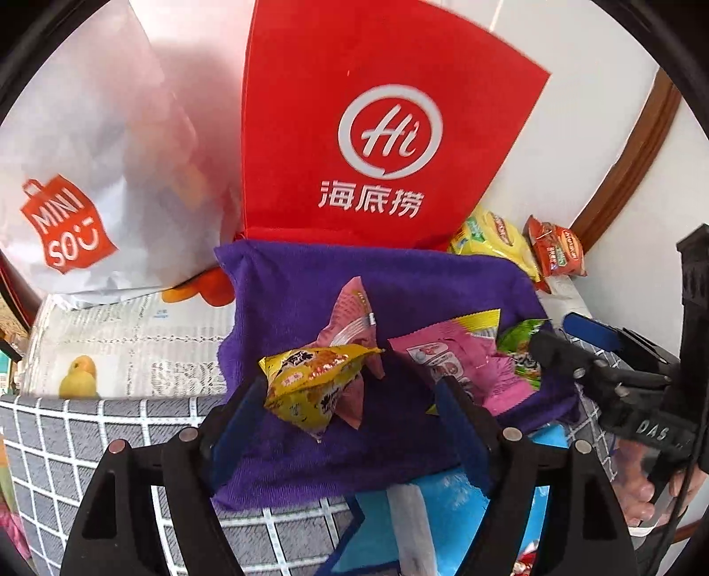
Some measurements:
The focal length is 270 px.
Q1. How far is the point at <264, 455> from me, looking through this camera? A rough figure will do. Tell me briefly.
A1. I'd estimate 14 centimetres.

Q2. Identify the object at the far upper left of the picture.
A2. It is a whitish plastic bag with an orange-red MINISO logo.

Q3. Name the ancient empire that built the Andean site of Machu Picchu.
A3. The Inca Empire.

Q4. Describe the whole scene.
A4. A gripper with black arms and blue pads reaches over a purple cloth holding several colourful snack packets. Behind the cloth stand a large red bag with a white logo and a whitish plastic bag, with more packets to the right. A grey and white checked cloth and a shiny blue package lie in front, and another black gripper device shows at the right.

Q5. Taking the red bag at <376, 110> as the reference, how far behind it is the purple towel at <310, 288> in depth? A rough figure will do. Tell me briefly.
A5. Just about 10 centimetres.

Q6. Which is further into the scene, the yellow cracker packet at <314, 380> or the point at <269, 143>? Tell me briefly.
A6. The point at <269, 143> is the farther one.

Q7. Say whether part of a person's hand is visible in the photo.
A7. Yes, at the right edge.

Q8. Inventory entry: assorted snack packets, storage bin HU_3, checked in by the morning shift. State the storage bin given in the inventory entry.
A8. The storage bin is HU_3.

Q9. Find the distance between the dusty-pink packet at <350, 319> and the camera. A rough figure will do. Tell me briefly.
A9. 19 centimetres.

